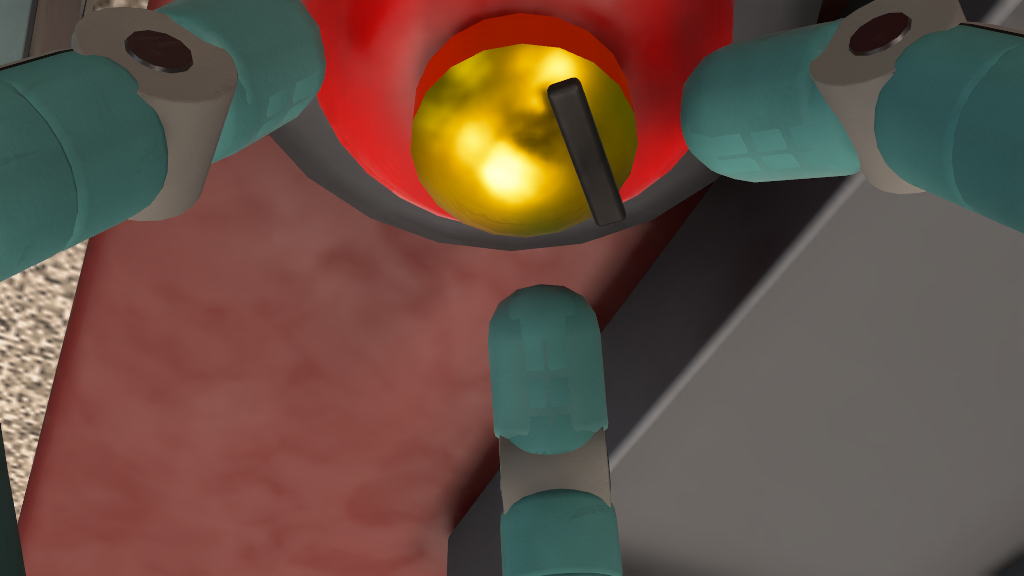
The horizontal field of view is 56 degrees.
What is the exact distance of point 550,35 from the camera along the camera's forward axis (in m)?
0.144

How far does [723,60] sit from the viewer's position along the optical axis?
0.145m

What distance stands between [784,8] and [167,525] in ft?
0.881

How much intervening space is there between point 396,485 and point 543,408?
0.162m

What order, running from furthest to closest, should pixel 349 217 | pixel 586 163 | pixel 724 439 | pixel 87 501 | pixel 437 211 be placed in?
1. pixel 87 501
2. pixel 724 439
3. pixel 349 217
4. pixel 437 211
5. pixel 586 163

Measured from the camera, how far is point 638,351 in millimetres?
253

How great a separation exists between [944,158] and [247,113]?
0.290 ft

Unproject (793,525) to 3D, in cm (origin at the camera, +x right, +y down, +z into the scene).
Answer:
(9.8, 8.3, 33.8)

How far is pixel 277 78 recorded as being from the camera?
13.5 cm

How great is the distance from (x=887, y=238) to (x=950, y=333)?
44 millimetres

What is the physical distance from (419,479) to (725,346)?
11.3cm

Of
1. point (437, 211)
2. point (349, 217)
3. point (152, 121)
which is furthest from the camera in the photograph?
point (349, 217)

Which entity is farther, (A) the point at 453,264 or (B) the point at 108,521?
(B) the point at 108,521

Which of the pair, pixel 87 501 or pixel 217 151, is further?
pixel 87 501

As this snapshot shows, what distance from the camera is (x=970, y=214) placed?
249 mm

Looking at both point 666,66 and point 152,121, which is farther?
point 666,66

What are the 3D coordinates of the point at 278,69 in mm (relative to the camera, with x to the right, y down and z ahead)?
(-33, -31, 135)

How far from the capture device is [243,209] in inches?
9.81

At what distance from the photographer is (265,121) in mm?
137

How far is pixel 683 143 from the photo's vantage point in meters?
0.179

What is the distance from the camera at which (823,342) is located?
27.9cm

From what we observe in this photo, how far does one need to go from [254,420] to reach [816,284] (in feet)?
0.569

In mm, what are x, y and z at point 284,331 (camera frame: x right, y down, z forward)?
(-65, 12, 278)
